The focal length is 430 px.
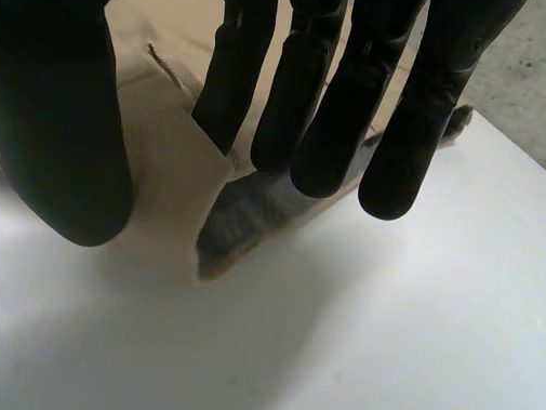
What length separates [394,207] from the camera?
0.427ft

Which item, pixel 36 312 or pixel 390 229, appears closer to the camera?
pixel 36 312

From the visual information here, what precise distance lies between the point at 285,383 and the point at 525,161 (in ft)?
1.488

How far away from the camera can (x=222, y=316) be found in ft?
0.789

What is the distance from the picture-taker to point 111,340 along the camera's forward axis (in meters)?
0.208

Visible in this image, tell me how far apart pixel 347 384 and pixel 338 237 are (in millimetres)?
105

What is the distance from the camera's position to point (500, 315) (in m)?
0.341

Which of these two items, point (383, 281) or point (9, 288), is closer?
point (9, 288)

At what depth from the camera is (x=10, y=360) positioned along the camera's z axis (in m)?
0.186

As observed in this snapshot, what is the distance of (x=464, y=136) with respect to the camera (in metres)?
0.511

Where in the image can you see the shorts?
[169,161]

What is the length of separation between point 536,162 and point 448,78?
1.670 feet

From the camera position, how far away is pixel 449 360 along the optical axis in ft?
0.962

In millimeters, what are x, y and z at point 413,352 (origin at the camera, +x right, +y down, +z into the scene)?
(93, 98, 285)

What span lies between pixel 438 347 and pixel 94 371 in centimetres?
22.2

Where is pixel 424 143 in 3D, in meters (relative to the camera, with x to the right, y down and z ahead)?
(0.044, -0.018, 0.126)

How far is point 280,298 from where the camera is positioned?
0.265 metres

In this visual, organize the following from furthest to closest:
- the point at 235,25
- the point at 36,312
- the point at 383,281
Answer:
the point at 383,281
the point at 36,312
the point at 235,25
